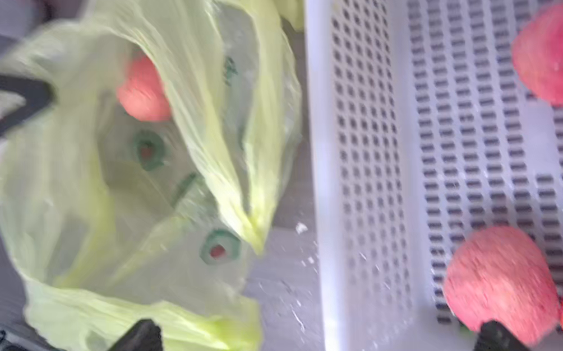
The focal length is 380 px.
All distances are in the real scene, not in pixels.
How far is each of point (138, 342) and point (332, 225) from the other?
0.143 m

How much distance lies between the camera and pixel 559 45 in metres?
0.196

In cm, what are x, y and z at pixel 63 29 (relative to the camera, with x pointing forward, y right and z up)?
(25.2, -13.9, 8.9)

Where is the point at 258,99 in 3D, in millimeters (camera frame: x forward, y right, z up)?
(228, -13, 44)

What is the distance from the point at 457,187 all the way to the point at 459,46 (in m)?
0.104

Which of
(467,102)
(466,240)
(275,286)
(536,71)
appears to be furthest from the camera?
(275,286)

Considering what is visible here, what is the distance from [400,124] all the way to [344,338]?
151mm

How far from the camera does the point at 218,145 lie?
22.2cm

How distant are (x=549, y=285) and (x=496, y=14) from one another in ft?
0.587

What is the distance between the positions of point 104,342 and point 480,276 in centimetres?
23.4

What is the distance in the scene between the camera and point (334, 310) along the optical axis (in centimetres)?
22.4

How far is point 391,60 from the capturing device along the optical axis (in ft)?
0.941

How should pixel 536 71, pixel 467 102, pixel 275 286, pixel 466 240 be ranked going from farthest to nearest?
pixel 275 286 > pixel 467 102 > pixel 466 240 > pixel 536 71

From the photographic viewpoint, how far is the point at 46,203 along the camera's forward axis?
291mm

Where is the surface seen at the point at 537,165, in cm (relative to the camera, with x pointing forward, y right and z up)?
(24.7, 18.1, 0.6)

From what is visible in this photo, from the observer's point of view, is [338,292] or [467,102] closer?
[338,292]

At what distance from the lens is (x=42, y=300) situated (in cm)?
28.2

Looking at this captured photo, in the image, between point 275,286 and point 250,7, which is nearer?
point 250,7

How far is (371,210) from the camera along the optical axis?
0.253m

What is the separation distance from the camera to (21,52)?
0.257 metres

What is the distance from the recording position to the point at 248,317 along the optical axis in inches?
8.03

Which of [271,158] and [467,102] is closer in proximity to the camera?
[271,158]

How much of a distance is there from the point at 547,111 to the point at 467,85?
0.057 metres
